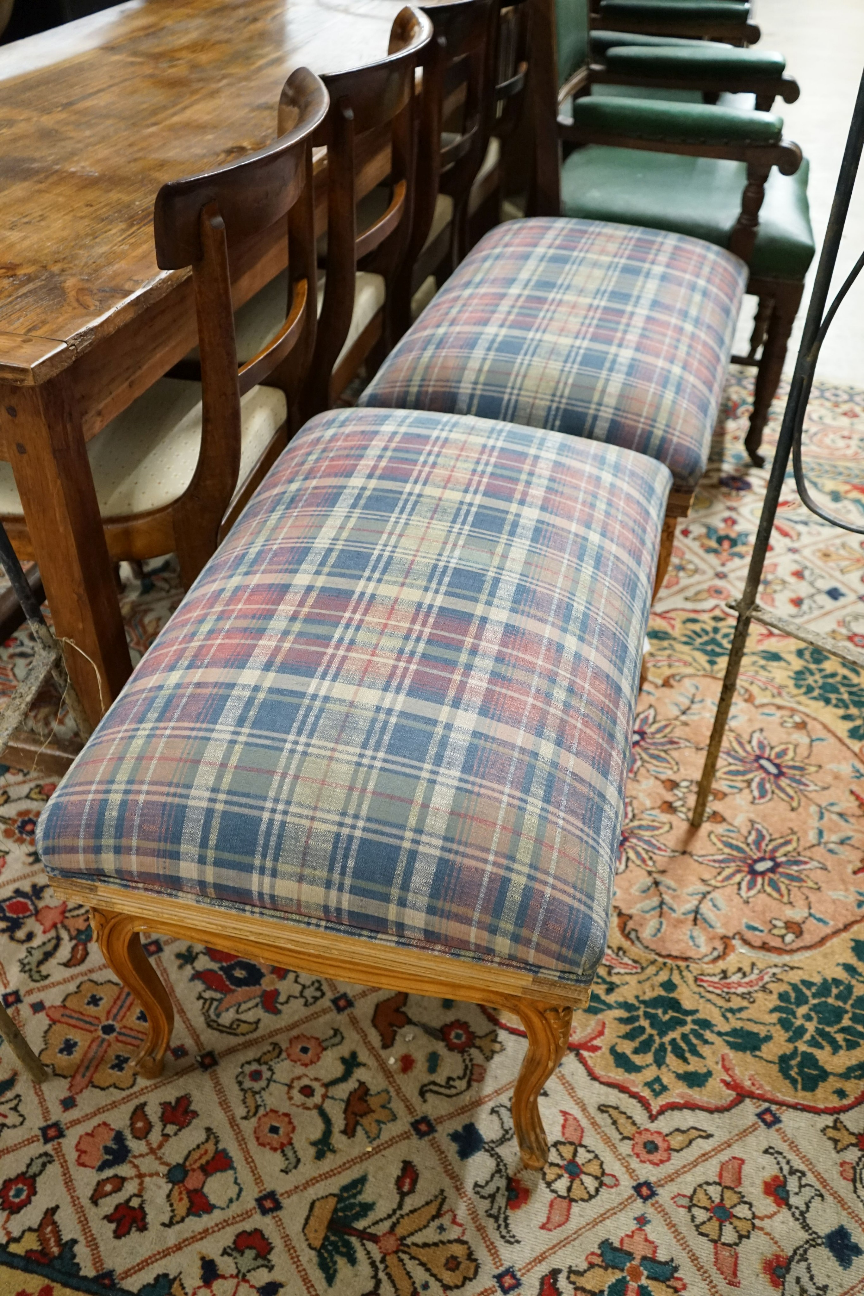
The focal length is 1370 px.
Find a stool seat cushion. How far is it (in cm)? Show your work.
Location: (391, 695)
Edge pixels: (153, 892), (666, 472)
Size in pixels = sqrt((666 - 153)^2 + (892 - 472)^2) = 663 px
Real size ≈ 56.7 cm
Distance from the camera = focal length * real size / size in pixels = 1370 * 56.7 / 663 = 117.2 cm
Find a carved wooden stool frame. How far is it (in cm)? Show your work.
Location: (334, 963)
Edge pixels: (55, 889), (568, 1037)
Size in pixels = sqrt((568 - 55)^2 + (1037 - 889)^2) = 534 px
Real size ≈ 45.7 cm
Distance from the camera = focal length * real size / size in pixels = 1370 * 45.7 / 534 = 117.2 cm
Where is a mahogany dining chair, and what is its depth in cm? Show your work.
Location: (352, 221)
Edge pixels: (310, 415), (407, 7)
Size in pixels = sqrt((407 - 310)^2 + (415 - 7)^2) = 419 px
Real size ≈ 52.2 cm
Distance from the camera = focal length * real size / size in pixels = 1370 * 52.2 / 419 = 170.7 cm
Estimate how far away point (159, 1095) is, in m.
1.37
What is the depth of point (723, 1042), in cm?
141.4
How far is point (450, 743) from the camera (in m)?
1.14
